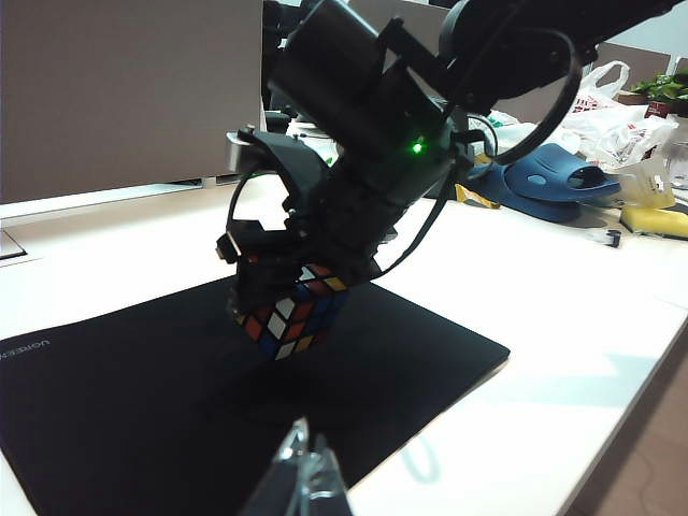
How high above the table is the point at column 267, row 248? 129 mm
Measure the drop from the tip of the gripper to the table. 177 mm
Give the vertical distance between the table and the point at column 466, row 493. 0 mm
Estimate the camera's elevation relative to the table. 250 mm
